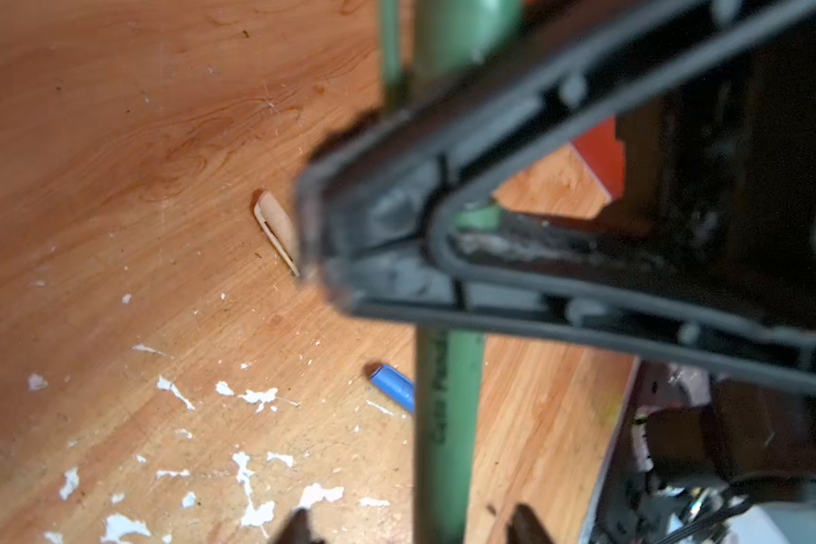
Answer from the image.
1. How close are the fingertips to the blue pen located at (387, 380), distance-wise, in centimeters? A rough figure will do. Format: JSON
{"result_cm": 19}
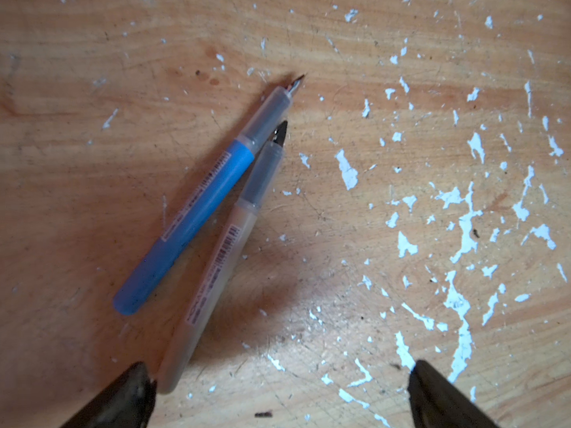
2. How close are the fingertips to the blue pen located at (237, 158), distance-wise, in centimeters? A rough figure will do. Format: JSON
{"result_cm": 8}
